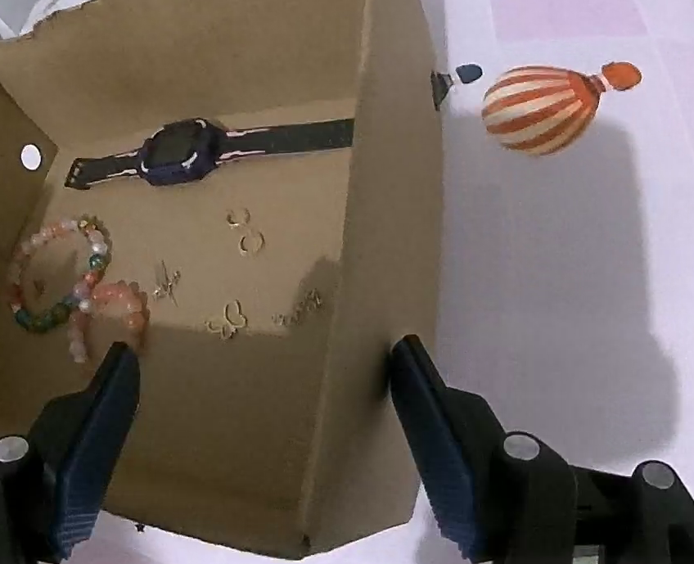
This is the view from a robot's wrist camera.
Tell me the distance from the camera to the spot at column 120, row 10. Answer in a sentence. The depth is 210 millimeters.
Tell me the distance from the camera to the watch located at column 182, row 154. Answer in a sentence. The depth is 261 millimeters.
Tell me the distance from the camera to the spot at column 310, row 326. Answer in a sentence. The depth is 214 millimeters.
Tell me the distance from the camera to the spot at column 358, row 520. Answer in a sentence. The depth is 110 millimeters.
